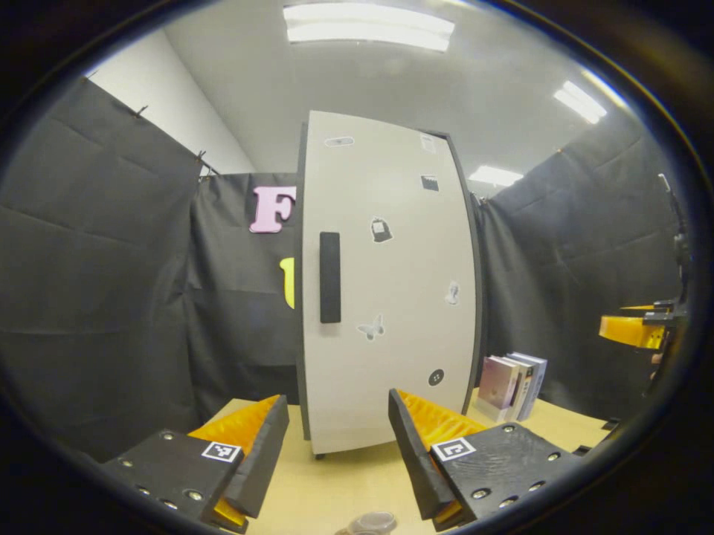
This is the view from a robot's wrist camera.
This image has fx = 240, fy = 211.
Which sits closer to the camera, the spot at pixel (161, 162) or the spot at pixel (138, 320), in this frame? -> The spot at pixel (138, 320).
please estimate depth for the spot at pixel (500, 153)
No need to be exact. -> Approx. 88 in.
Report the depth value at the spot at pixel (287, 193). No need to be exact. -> Approx. 53 in.
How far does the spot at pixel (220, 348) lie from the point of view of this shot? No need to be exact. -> Approx. 37 in.
